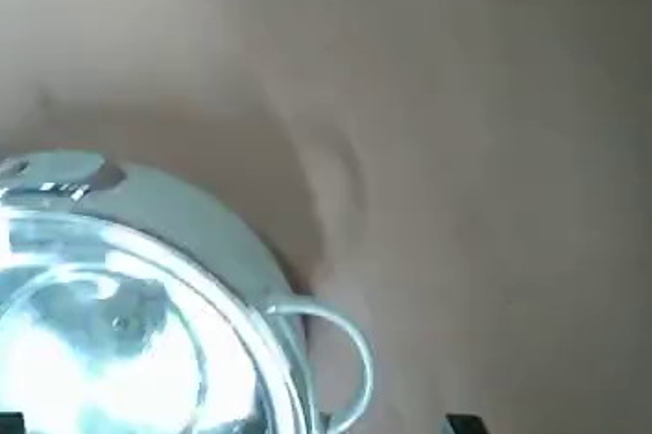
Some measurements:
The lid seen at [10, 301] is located 29 cm from the end effector's fingertips.
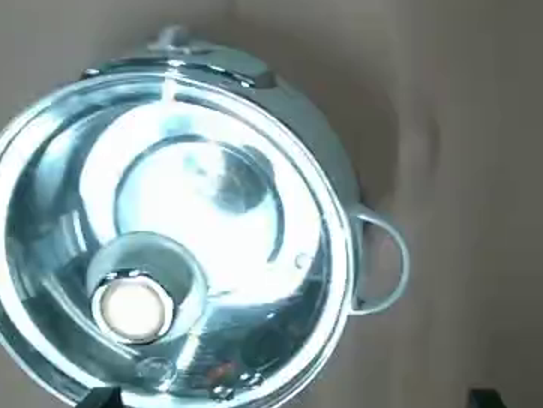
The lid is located 19 cm from the end effector's fingertips.
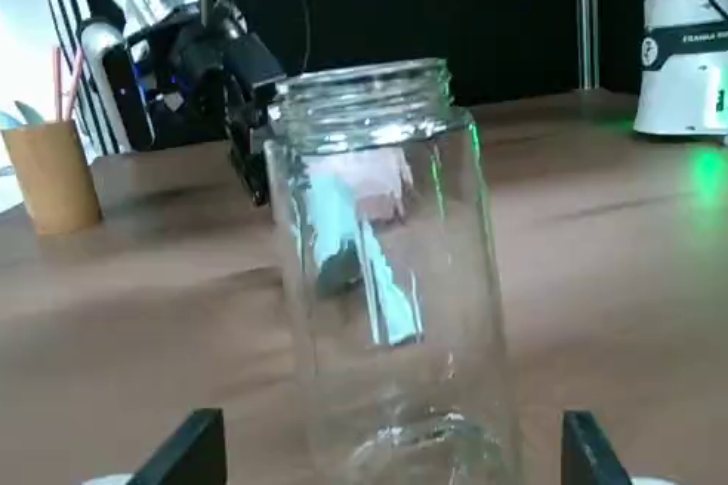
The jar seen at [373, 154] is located 7 cm from the end effector's fingertips.
